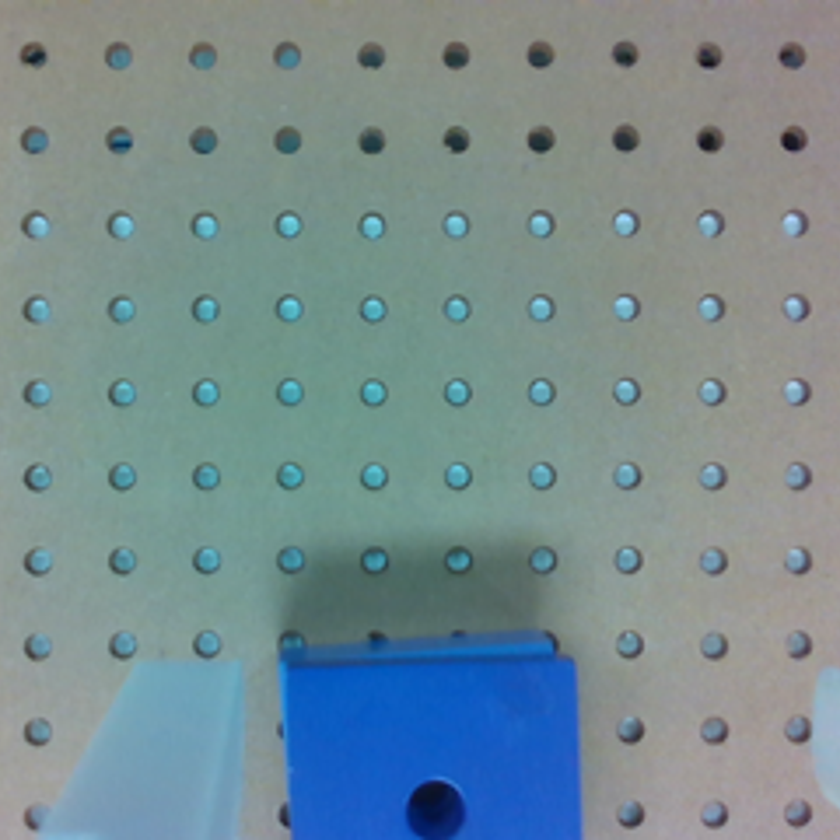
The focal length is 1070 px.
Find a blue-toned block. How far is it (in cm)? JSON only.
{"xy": [432, 736], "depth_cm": 29.6}
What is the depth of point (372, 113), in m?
0.33
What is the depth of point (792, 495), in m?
0.33
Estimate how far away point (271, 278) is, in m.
0.33
